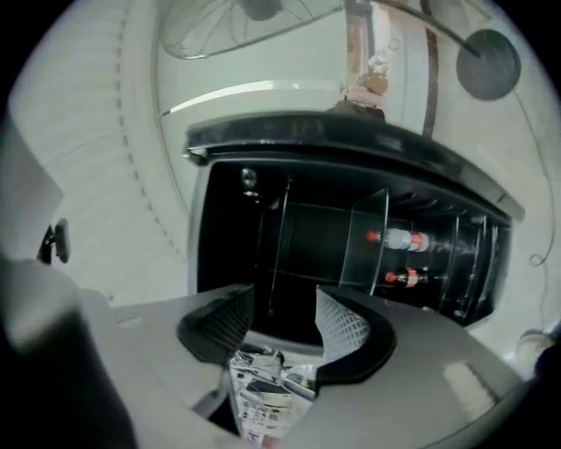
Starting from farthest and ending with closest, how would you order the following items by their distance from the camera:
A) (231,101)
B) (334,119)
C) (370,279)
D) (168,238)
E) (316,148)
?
(168,238) → (231,101) → (370,279) → (316,148) → (334,119)

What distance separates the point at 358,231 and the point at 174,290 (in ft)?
9.468

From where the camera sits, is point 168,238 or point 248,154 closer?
point 248,154

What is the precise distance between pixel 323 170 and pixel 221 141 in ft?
0.589

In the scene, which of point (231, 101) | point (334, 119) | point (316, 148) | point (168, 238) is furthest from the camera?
point (168, 238)

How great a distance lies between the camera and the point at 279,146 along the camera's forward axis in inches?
7.74

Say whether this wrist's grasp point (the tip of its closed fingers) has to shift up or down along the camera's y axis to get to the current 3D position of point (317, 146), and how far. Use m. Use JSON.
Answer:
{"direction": "up", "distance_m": 0.161}

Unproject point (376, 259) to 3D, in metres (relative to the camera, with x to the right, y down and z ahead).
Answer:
(0.185, 0.077, 0.225)

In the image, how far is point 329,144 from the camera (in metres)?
0.162

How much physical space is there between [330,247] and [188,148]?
0.480m

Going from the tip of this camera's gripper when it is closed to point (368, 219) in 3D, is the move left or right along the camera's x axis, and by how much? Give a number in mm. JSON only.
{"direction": "right", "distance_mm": 218}

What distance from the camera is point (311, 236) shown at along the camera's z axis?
458 mm

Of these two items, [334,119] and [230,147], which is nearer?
[334,119]

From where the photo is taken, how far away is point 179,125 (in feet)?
3.336

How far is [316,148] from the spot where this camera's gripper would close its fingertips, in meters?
0.189

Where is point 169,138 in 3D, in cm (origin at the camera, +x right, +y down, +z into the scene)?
(-132.3, -94.7, 111.1)

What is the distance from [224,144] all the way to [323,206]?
370 millimetres

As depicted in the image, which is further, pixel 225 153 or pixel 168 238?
pixel 168 238

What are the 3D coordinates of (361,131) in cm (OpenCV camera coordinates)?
(10.6, -11.9, 14.4)

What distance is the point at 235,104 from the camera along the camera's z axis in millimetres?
870

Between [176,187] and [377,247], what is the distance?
2.125 metres

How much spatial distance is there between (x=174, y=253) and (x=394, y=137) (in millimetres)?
2754

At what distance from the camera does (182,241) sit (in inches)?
71.88

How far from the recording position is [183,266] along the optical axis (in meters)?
2.068

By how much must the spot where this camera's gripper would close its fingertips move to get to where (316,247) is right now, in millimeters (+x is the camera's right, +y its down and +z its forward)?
(125, 44, 344)

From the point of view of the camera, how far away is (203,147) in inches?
7.83

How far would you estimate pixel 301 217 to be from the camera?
47.3cm
